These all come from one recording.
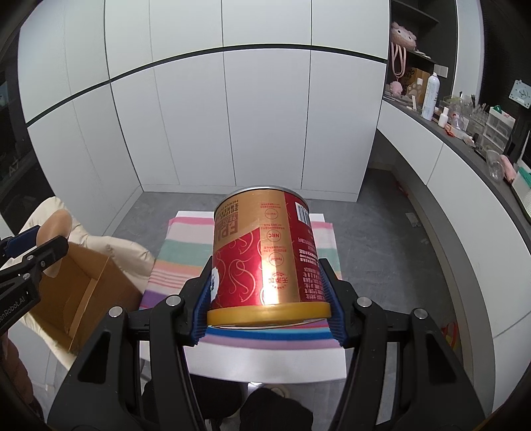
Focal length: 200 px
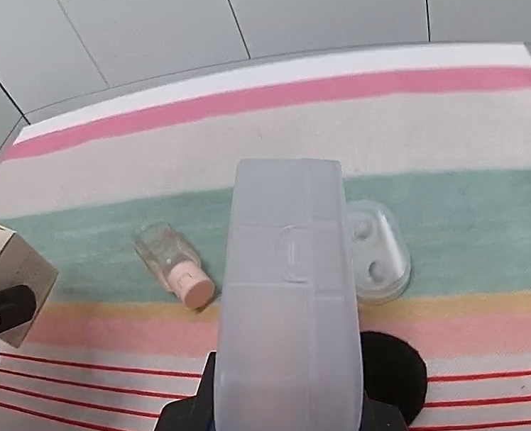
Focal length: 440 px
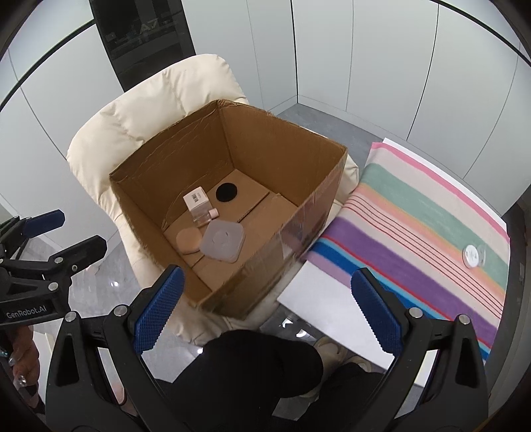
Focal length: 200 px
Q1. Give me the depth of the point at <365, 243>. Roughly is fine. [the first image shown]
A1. 116 centimetres.

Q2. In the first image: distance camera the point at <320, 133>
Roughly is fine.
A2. 114 centimetres.

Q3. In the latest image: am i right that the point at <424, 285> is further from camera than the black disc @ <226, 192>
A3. Nope.

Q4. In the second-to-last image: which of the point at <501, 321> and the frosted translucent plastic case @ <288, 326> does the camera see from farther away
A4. The point at <501, 321>.

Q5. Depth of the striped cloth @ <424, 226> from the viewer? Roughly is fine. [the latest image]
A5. 36 centimetres.

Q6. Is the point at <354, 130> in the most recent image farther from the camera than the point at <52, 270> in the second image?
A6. Yep.

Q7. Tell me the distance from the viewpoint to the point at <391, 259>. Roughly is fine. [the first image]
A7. 106 centimetres.

